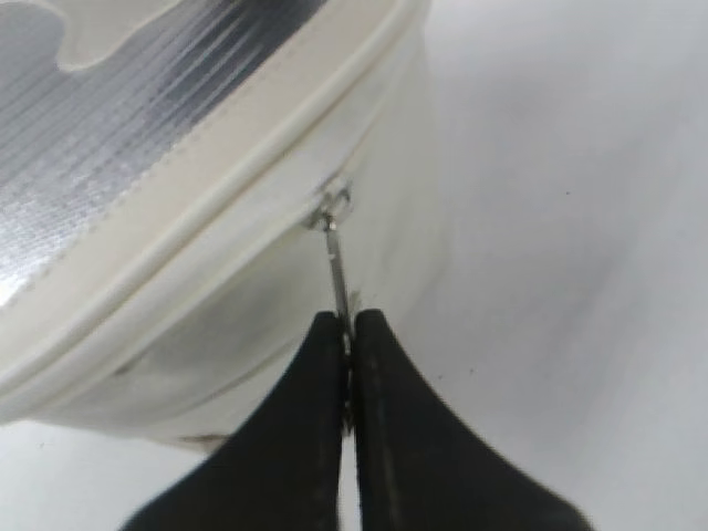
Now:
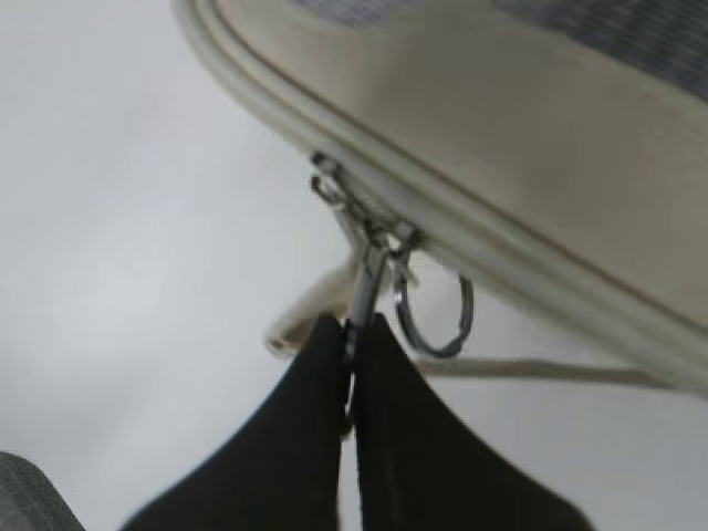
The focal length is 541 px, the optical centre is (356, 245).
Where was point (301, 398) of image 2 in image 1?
on the gripper
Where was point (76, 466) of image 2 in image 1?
out of view
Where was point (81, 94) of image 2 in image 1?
out of view
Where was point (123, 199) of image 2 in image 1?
out of view
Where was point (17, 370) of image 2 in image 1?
out of view
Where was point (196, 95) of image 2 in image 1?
out of view
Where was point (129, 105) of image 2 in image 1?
out of view
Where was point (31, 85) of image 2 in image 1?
out of view
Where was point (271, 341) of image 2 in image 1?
out of view
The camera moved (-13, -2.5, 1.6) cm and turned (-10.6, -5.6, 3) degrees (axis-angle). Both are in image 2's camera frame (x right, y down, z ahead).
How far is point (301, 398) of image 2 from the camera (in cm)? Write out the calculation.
In image 1: it moves with the camera, so can't triangulate
Depth ≈ 8.4 cm
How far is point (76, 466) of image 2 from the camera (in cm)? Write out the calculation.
In image 1: out of view, so can't triangulate
Depth ≈ 27.9 cm
